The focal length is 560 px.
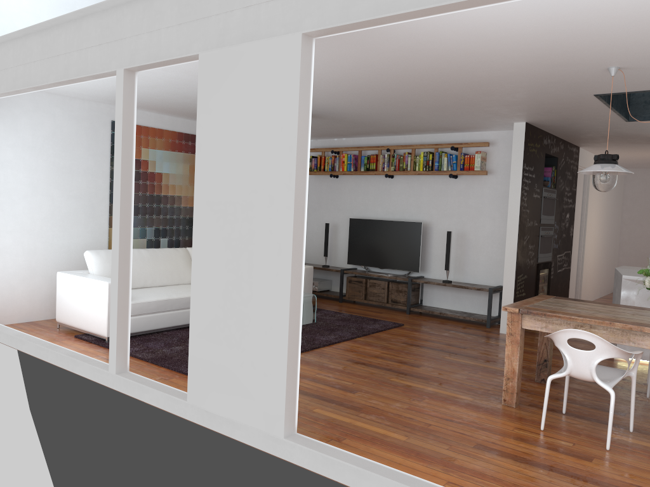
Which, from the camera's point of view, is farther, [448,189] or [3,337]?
[448,189]

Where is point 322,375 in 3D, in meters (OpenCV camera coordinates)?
(-0.02, 1.10, 4.68)

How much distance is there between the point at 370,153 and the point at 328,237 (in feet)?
4.68

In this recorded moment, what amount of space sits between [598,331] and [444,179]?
4258mm

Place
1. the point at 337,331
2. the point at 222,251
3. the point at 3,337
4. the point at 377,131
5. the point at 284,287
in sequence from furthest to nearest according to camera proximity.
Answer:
the point at 377,131 > the point at 337,331 > the point at 3,337 > the point at 222,251 > the point at 284,287

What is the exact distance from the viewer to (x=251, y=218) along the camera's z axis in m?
3.07

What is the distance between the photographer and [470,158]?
24.2 feet

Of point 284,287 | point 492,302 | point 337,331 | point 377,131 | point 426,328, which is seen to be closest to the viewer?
point 284,287

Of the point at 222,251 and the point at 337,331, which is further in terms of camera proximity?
the point at 337,331

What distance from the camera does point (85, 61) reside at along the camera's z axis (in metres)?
4.25

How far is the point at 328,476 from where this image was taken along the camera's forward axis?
290cm

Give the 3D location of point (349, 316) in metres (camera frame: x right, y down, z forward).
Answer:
(0.31, 0.94, 7.24)

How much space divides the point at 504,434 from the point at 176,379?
8.01 ft

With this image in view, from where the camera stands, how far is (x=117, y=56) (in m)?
3.99

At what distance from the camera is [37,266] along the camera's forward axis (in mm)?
6178

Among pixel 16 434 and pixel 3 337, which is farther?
pixel 16 434

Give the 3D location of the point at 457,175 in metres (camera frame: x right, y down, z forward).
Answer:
(1.81, -0.92, 7.64)

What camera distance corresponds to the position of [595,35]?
11.2 feet

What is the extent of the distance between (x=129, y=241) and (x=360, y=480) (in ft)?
7.36

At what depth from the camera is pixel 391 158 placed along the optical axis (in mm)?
8110

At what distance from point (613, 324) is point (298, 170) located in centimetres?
235

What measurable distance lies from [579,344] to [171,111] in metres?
5.57

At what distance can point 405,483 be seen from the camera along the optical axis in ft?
8.28
